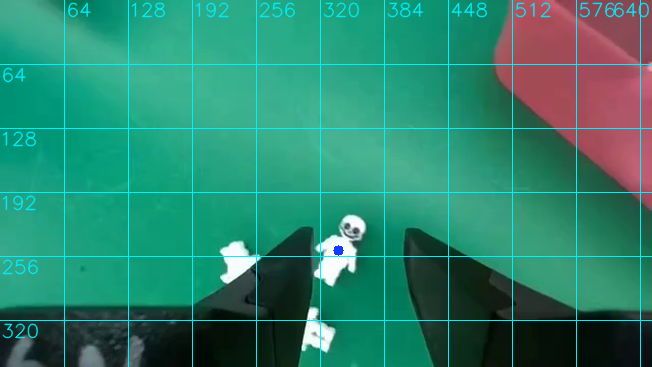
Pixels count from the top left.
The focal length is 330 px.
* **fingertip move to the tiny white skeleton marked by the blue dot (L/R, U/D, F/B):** Left 5 millimetres; down 30 millimetres; forward 44 millimetres
